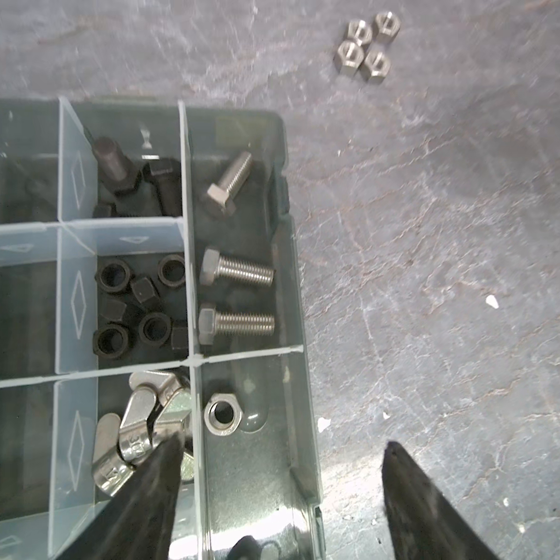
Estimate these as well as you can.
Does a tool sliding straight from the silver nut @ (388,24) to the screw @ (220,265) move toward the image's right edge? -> no
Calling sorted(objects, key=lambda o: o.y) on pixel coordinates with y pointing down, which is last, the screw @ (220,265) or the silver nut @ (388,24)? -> the screw
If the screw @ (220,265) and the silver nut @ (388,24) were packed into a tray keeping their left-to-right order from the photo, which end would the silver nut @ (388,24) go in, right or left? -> right
